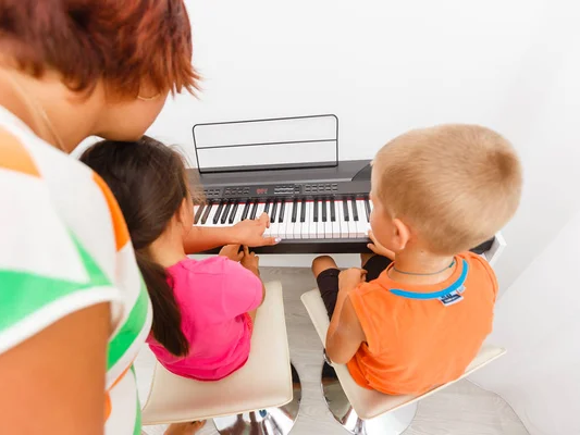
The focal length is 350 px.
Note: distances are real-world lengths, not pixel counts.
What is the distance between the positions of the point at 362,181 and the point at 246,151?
488 mm

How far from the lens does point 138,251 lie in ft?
2.46

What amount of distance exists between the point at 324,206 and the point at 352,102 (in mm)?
391

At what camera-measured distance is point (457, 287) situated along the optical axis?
805 millimetres

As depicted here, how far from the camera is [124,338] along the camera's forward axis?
0.44m

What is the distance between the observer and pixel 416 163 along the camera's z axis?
0.69 metres

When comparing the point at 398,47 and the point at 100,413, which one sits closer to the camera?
the point at 100,413

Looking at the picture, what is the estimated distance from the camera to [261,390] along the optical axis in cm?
96

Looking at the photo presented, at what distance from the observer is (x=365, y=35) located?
43.3 inches

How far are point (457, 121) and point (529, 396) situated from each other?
3.44 feet

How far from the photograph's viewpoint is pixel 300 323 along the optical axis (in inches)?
70.3

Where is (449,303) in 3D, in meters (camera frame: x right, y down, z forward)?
(0.36, 0.19, 0.79)

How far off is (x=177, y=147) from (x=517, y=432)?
163cm

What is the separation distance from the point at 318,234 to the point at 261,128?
0.50 meters

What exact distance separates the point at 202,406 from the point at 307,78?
3.50ft

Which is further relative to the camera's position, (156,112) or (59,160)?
(156,112)

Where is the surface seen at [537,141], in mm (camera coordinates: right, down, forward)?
(797, -244, 1145)

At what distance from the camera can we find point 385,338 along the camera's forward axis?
2.62ft

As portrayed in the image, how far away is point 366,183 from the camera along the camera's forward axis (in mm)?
1234

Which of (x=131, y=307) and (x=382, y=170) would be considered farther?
(x=382, y=170)

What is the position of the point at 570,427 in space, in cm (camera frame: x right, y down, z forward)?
(88, 66, 112)

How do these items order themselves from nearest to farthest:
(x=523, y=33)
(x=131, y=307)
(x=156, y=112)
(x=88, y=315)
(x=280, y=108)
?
(x=88, y=315) < (x=131, y=307) < (x=156, y=112) < (x=523, y=33) < (x=280, y=108)

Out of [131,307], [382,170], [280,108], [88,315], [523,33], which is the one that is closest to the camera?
[88,315]
